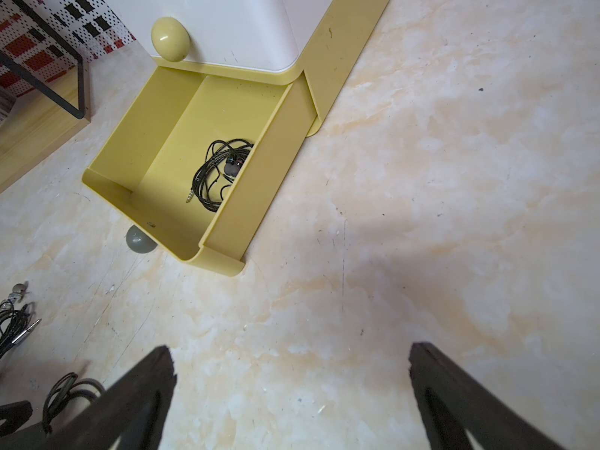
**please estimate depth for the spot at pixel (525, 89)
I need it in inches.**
about 8.2 inches

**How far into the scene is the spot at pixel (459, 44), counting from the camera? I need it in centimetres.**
about 24.2 centimetres

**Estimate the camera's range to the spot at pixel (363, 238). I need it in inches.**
about 8.1 inches

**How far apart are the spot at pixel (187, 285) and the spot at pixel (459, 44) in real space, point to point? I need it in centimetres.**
about 33.8 centimetres

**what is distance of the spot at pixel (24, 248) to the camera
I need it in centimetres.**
about 35.1 centimetres

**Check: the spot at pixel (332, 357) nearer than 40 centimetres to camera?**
yes

